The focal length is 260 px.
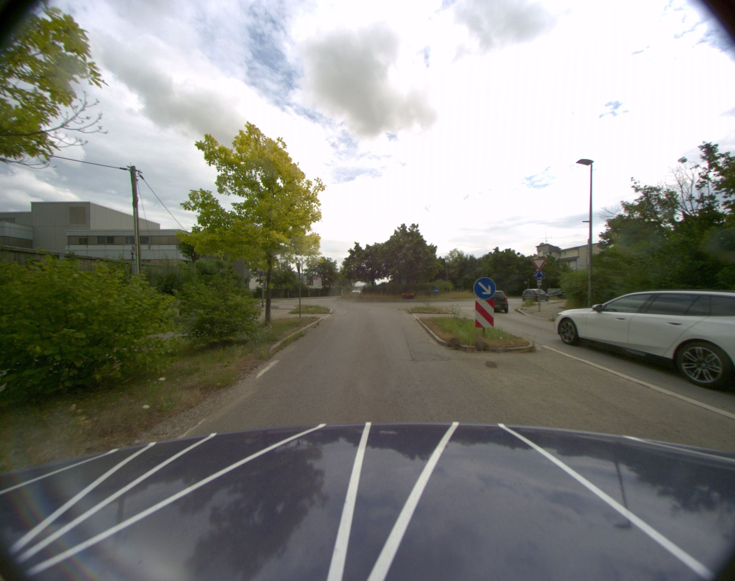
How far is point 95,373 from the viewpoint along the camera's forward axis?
12.5 feet

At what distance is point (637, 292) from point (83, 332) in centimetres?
1568

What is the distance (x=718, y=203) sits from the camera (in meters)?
8.01

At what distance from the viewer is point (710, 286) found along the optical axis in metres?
7.89

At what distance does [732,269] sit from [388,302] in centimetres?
2232

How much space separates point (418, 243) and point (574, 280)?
18.7 meters

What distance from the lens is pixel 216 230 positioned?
28.5 ft

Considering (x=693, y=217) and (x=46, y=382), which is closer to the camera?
(x=46, y=382)

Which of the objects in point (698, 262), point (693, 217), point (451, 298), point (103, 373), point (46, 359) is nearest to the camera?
point (46, 359)

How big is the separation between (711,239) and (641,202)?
7088mm

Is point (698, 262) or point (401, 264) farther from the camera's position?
point (401, 264)

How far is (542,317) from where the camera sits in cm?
1377

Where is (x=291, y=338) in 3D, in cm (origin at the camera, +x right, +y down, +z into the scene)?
(-233, 137, 779)

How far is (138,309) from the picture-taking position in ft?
13.9

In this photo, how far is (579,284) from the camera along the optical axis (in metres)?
15.1

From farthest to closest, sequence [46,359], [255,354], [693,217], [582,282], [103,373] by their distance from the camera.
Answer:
[582,282], [693,217], [255,354], [103,373], [46,359]

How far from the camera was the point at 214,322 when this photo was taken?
5.97 metres

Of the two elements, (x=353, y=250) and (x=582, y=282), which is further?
(x=353, y=250)

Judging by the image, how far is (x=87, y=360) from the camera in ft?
11.9

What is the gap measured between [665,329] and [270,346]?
328 inches

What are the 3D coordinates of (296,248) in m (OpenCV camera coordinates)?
(-2.66, -1.64, 9.46)

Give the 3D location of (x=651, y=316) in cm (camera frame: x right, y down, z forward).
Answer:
(547, 44, 499)

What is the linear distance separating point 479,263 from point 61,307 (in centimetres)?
6025
